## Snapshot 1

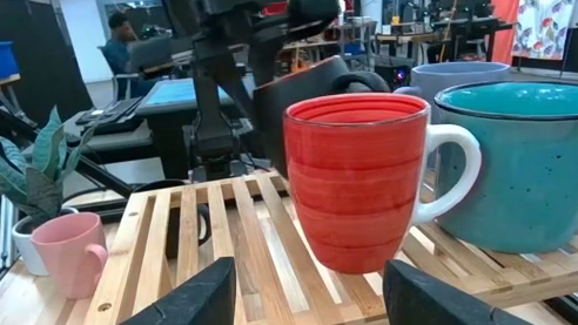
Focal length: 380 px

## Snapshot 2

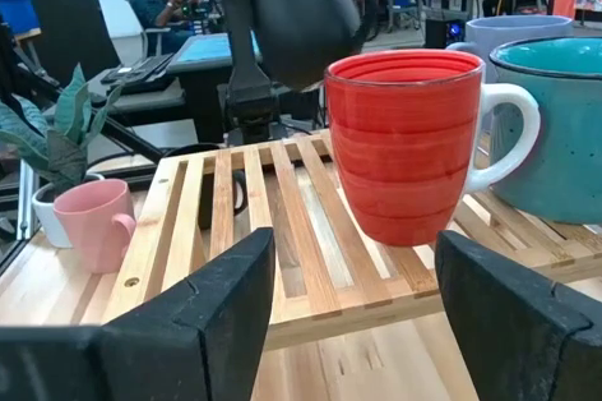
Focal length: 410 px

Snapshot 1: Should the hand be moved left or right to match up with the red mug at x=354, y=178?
right
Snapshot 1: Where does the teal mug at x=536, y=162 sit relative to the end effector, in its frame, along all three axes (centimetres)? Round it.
right by 15; up by 0; forward by 13
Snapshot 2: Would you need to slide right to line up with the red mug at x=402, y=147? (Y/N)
Y.
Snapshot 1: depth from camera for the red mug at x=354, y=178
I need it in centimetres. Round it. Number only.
22
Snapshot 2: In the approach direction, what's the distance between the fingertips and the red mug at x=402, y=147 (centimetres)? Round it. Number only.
11
